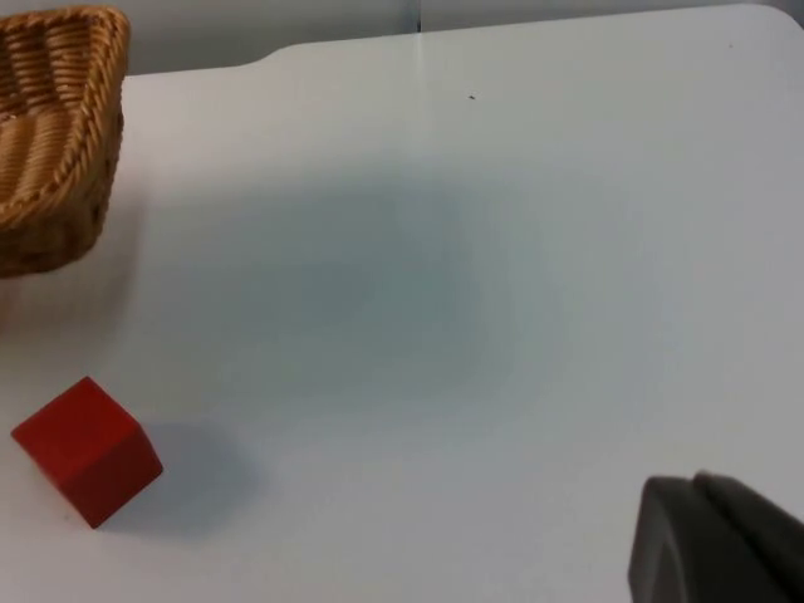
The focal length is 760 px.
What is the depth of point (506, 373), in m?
0.475
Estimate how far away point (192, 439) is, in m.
0.455
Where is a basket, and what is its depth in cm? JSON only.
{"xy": [65, 55], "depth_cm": 51.7}
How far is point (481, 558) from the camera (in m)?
0.399
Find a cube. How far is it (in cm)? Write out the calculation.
Position in the image: (84, 442)
Edge pixels: (51, 402), (132, 496)
Apparent size = √((132 - 51)² + (496 - 402)²) = 124 px
Actual size ≈ 6.7 cm
Depth = focal length · actual size / apparent size = 760 · 6.7 / 124 = 41.1 cm
